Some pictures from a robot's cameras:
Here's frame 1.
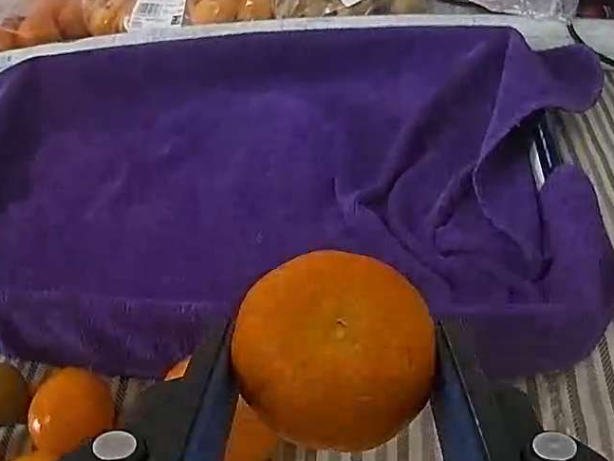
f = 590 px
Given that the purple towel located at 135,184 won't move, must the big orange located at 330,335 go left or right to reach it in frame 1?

left

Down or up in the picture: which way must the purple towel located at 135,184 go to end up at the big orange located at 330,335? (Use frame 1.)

down

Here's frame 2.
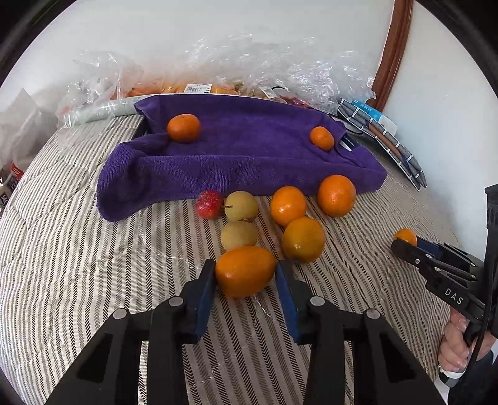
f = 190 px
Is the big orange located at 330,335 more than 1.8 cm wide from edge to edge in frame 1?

yes

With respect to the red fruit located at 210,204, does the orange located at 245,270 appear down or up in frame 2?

down

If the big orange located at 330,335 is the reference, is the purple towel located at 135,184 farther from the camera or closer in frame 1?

farther

